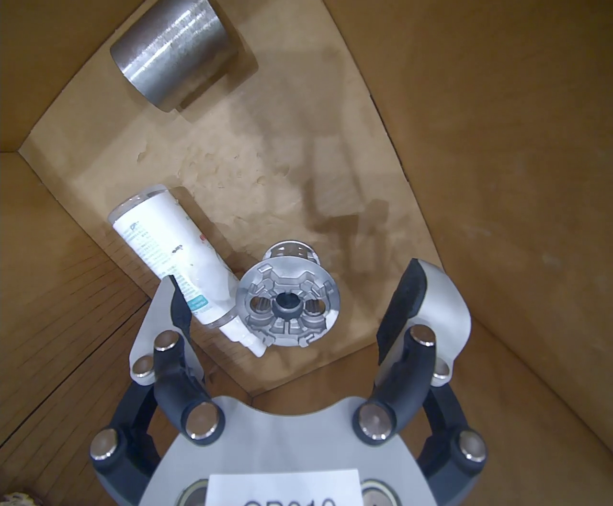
Operator: Please compute the straight-line distance between the steel cylinder seen at (172, 52) and pixel (125, 67). No need to be exact.
Robot: 0.02 metres
Operator: Please compute the straight-line distance between pixel (134, 331) and the white tube seen at (172, 250). No need to be exact.
Robot: 0.08 metres
Operator: Please compute the straight-line distance between pixel (231, 319) and pixel (240, 259). No need to be exact.
Robot: 0.04 metres
Operator: Please compute the straight-line distance between pixel (41, 246) and pixel (142, 50). No need to be exact.
Robot: 0.14 metres
Operator: The steel cylinder seen at (172, 52) vs the white tube seen at (172, 250): is the first one nearer the camera? Write 1 for yes and 0 for no.
Robot: 1
Operator: What depth would a depth sensor at the camera report for pixel (41, 246)? No need to be exact.
Robot: 0.14 metres
Operator: Find out if pixel (47, 232) is farther than 0.3 metres from the camera
Write 1 for yes and 0 for no.
Robot: 0
Operator: Estimate how far from the lens pixel (125, 67) is. No need to be exact.
Robot: 0.10 metres
